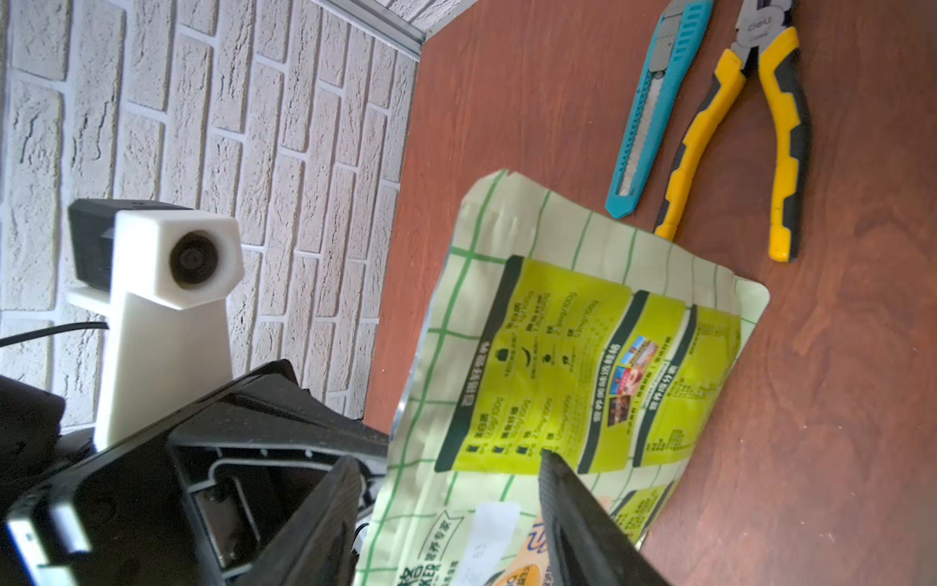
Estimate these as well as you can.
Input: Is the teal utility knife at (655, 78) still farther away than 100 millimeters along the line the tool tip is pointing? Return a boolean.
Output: true
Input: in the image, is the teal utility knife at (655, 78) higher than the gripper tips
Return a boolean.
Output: True.
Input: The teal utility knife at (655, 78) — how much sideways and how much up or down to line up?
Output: Lining up the fingers on the teal utility knife at (655, 78) means moving them 155 millimeters to the right and 110 millimeters up.
